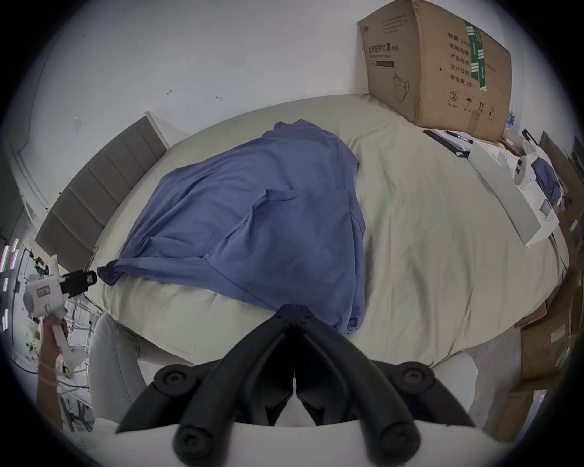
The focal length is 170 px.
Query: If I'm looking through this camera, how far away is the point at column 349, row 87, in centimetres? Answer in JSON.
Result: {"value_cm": 75.1}
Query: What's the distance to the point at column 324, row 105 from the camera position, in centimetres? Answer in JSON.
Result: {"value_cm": 63.9}
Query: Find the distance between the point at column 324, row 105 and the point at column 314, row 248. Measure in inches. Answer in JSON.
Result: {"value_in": 29.3}
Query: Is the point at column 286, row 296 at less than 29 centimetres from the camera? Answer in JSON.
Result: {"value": true}
